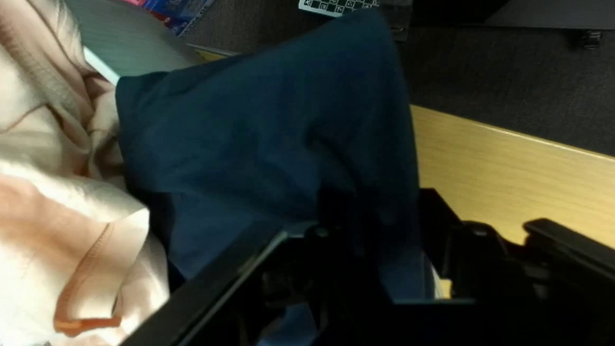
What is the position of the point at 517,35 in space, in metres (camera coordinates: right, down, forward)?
(0.501, -0.329, 0.921)

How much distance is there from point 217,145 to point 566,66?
39.95 inches

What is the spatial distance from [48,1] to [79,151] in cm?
7.4

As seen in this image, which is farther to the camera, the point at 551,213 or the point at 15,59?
the point at 551,213

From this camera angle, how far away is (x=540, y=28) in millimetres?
910

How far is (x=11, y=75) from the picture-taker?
0.17m

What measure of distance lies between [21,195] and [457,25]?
3.223 feet

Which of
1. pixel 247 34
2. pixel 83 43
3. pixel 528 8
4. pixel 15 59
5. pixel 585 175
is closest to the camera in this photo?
pixel 15 59

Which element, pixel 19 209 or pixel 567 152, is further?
pixel 567 152

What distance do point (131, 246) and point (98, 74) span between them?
0.09 metres

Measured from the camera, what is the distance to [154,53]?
0.25m

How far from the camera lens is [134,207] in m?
0.17

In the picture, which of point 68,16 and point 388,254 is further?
point 68,16

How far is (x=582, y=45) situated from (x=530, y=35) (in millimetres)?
113

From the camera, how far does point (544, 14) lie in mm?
874

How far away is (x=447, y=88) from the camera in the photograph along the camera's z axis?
3.221 feet

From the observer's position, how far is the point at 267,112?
6.23 inches

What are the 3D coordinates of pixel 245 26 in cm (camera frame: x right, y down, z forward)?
(-17.7, -41.5, 110.7)

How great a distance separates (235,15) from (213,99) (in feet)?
3.43

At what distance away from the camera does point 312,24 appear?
3.463 feet

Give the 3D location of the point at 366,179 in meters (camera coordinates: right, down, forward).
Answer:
(0.024, 0.003, 0.158)

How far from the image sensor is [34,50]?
183mm

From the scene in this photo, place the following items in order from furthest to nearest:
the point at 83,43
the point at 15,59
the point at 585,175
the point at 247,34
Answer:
1. the point at 247,34
2. the point at 585,175
3. the point at 83,43
4. the point at 15,59
